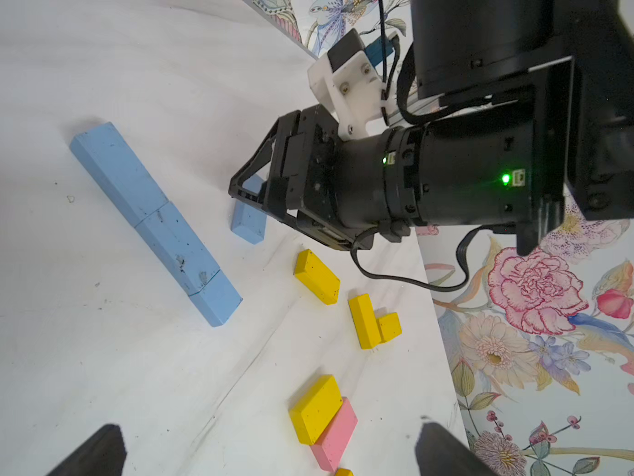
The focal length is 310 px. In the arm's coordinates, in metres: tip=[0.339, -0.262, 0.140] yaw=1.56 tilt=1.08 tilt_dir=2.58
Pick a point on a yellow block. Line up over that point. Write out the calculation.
Yellow block: at (314, 411)
Going straight down, the gripper lands at: (118, 424)
Error right in the image ~ 0.164 m
Error up in the image ~ 0.004 m
Image right, in the arm's axes = (cos(yaw), sin(yaw)) = (cos(1.56), sin(1.56)) = (0.011, 1.000)
Image up, in the arm's axes = (-sin(yaw), cos(yaw)) = (-1.000, 0.011)
Move = error right * image right + error up * image up = 0.164 * (0.011, 1.000) + 0.004 * (-1.000, 0.011) = (-0.002, 0.164) m
Goal = tip + move = (0.339, -0.262) + (-0.002, 0.164) = (0.337, -0.098) m
Distance to move = sqrt((-0.002)**2 + 0.164**2) = 0.164 m
Already lined up (within 0.02 m)? 0.164 >= 0.02, so no
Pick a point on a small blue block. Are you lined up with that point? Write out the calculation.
Small blue block: at (217, 300)
Going straight down, the gripper lands at: (118, 424)
Error right in the image ~ 0.051 m
Error up in the image ~ 0.078 m
Image right, in the arm's axes = (cos(yaw), sin(yaw)) = (cos(1.56), sin(1.56)) = (0.011, 1.000)
Image up, in the arm's axes = (-sin(yaw), cos(yaw)) = (-1.000, 0.011)
Move = error right * image right + error up * image up = 0.051 * (0.011, 1.000) + 0.078 * (-1.000, 0.011) = (-0.077, 0.052) m
Goal = tip + move = (0.339, -0.262) + (-0.077, 0.052) = (0.262, -0.210) m
Distance to move = sqrt((-0.077)**2 + 0.052**2) = 0.093 m
Lined up (within 0.02 m)? 0.093 >= 0.02, so no
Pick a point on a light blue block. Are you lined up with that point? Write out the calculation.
Light blue block: at (107, 157)
Going straight down, the gripper lands at: (118, 424)
Error right in the image ~ -0.041 m
Error up in the image ~ 0.149 m
Image right, in the arm's axes = (cos(yaw), sin(yaw)) = (cos(1.56), sin(1.56)) = (0.011, 1.000)
Image up, in the arm's axes = (-sin(yaw), cos(yaw)) = (-1.000, 0.011)
Move = error right * image right + error up * image up = -0.041 * (0.011, 1.000) + 0.149 * (-1.000, 0.011) = (-0.149, -0.039) m
Goal = tip + move = (0.339, -0.262) + (-0.149, -0.039) = (0.190, -0.301) m
Distance to move = sqrt((-0.149)**2 + (-0.039)**2) = 0.154 m
Lined up (within 0.02 m)? 0.154 >= 0.02, so no
